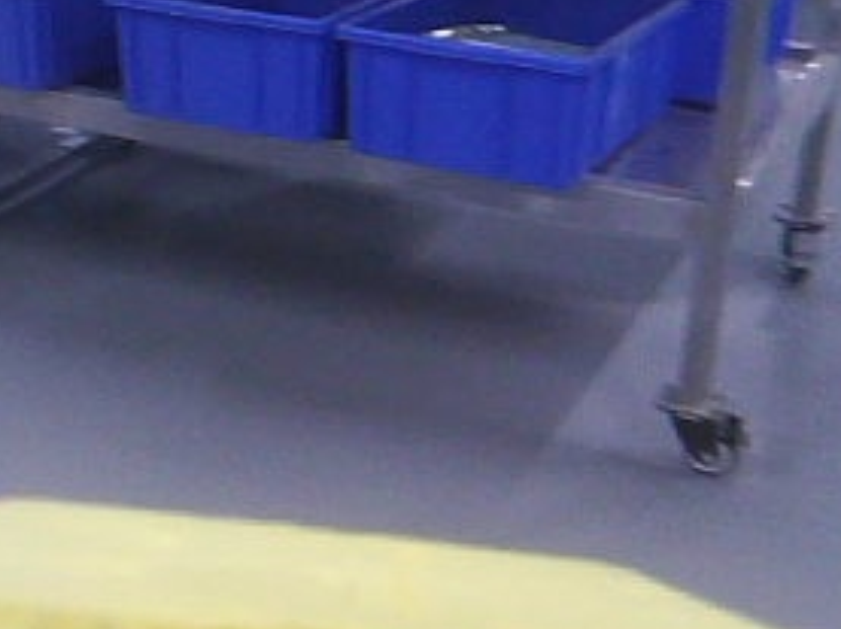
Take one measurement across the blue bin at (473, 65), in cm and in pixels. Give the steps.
Actual size ≈ 44.4 cm
Edges: (348, 44), (665, 97)
Apparent size = sqrt((665 - 348)^2 + (97 - 44)^2) = 321 px
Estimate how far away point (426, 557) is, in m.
0.101
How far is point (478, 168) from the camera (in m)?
1.910
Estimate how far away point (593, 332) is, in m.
2.372
